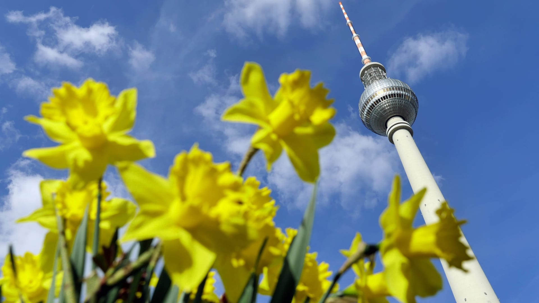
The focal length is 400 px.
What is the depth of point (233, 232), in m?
0.23
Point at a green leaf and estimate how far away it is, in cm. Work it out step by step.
Location: (80, 255)
Endpoints: (76, 301), (86, 206)
Span in the image = √((86 − 76)² + (301 − 206)²) = 96 px
Actual span ≈ 6.1 cm
Distance from the camera = focal length × actual span / span in the image = 400 × 6.1 / 96 = 25.4 cm
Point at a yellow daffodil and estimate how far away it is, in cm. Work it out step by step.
Location: (195, 213)
Endpoints: (137, 202), (270, 220)
Span in the image = √((270 − 137)² + (220 − 202)²) = 134 px
Actual span ≈ 8.1 cm
Distance from the camera = focal length × actual span / span in the image = 400 × 8.1 / 134 = 24.2 cm
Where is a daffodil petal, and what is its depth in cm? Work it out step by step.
Location: (392, 209)
Endpoints: (386, 234), (397, 176)
Span in the image = √((397 − 386)² + (234 − 176)²) = 59 px
Actual span ≈ 3.8 cm
Distance from the camera = focal length × actual span / span in the image = 400 × 3.8 / 59 = 25.8 cm
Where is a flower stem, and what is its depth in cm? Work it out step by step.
Location: (97, 225)
Endpoints: (93, 269), (100, 177)
Span in the image = √((100 − 93)² + (269 − 177)²) = 92 px
Actual span ≈ 6.2 cm
Distance from the camera = focal length × actual span / span in the image = 400 × 6.2 / 92 = 27.0 cm
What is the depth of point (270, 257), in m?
0.29
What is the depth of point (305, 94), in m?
0.33
